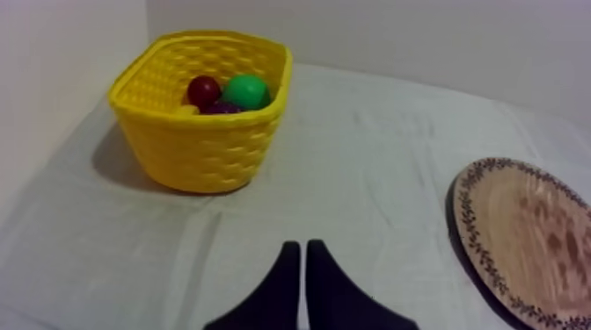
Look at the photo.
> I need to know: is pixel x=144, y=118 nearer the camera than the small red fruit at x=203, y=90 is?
Yep.
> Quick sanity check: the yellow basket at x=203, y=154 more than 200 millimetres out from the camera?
Yep.
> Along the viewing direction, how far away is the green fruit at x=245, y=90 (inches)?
Maybe 16.5 inches.
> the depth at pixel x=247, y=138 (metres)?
Maybe 0.307 metres.
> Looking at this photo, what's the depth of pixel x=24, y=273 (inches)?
It's 9.9 inches away.
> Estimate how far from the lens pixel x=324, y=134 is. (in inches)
It's roughly 18.8 inches from the lens.
